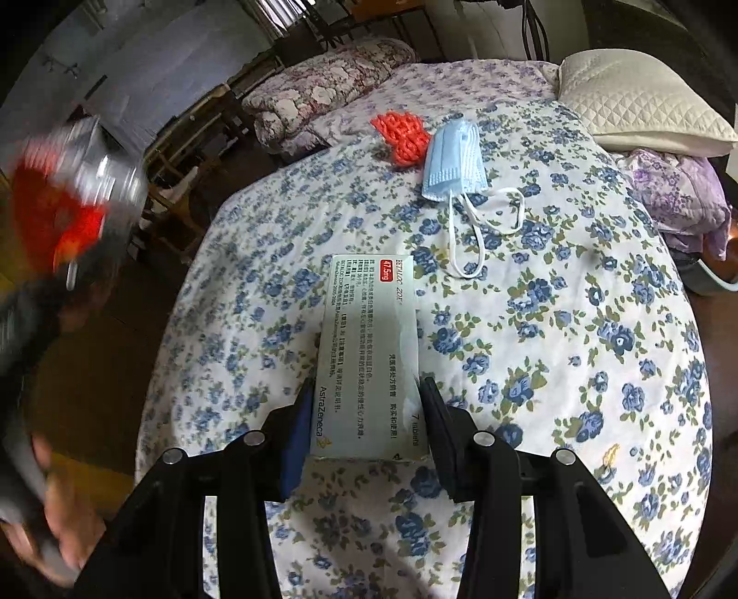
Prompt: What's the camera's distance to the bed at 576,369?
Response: 10.7cm

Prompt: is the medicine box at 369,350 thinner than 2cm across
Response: no

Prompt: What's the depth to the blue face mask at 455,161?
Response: 16.1cm

